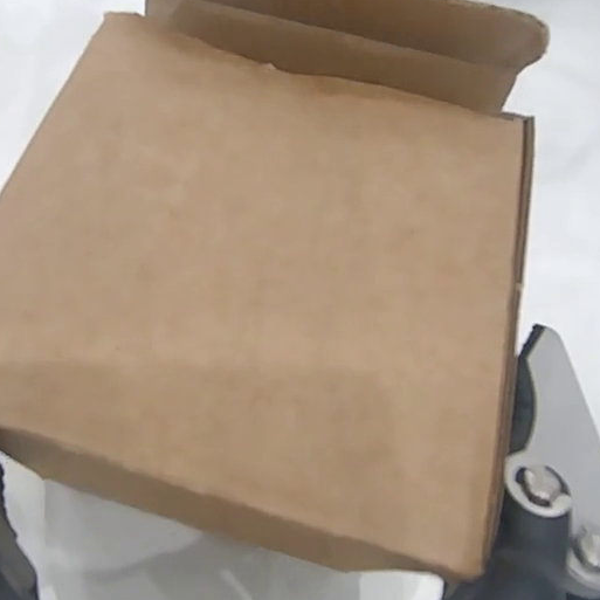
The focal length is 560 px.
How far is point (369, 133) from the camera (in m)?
0.10
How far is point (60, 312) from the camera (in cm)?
7.9
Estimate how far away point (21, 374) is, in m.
0.07
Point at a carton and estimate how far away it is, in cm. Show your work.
Position in the image: (247, 285)
Edge pixels: (6, 185), (516, 312)
Size in pixels = sqrt((516 - 6)**2 + (312 - 185)**2) = 526 px
Physical size ~ 8.1 cm
Depth = focal length * physical size / size in pixels = 560 * 8.1 / 526 = 8.6 cm
